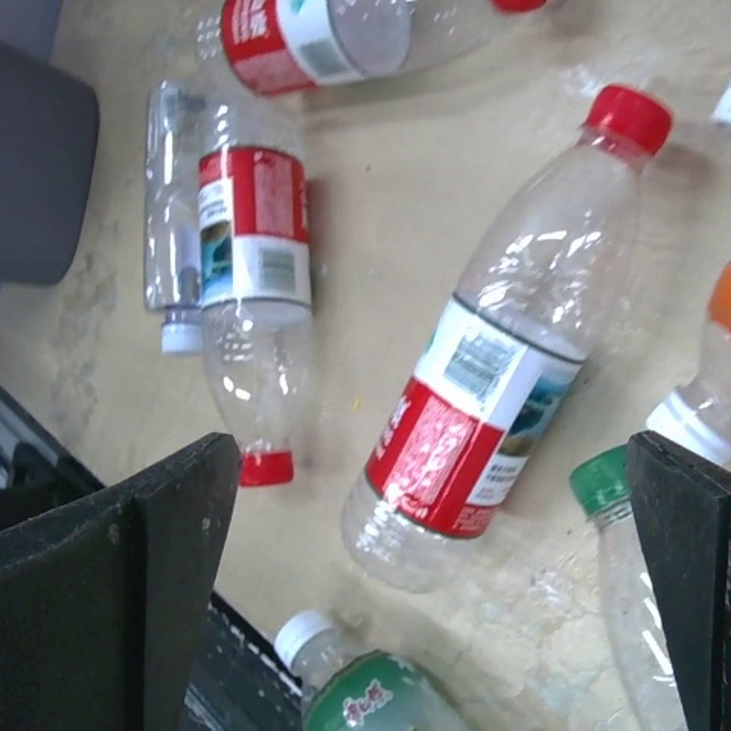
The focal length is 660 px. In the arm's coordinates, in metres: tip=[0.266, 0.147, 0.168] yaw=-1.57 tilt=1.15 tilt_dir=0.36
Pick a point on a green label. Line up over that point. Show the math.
Green label: pixel (383, 696)
Going straight down, the gripper lands at: (666, 449)
Error right in the picture ≈ -0.115 m
Error up in the picture ≈ -0.109 m
Picture right, in the arm's axes = (cos(yaw), sin(yaw)) = (cos(-1.57), sin(-1.57)) = (0.001, -1.000)
Picture up, in the arm's axes = (-sin(yaw), cos(yaw)) = (1.000, 0.001)
Move = error right × picture right + error up × picture up = -0.115 × (0.001, -1.000) + (-0.109) × (1.000, 0.001) = (-0.109, 0.115) m
Target = tip + move = (0.266, 0.147) + (-0.109, 0.115) = (0.157, 0.262) m
Length of the move = √((-0.109)² + 0.115²) = 0.158 m
Lined up before moving (within 0.02 m)? 0.158 ≥ 0.02, so no
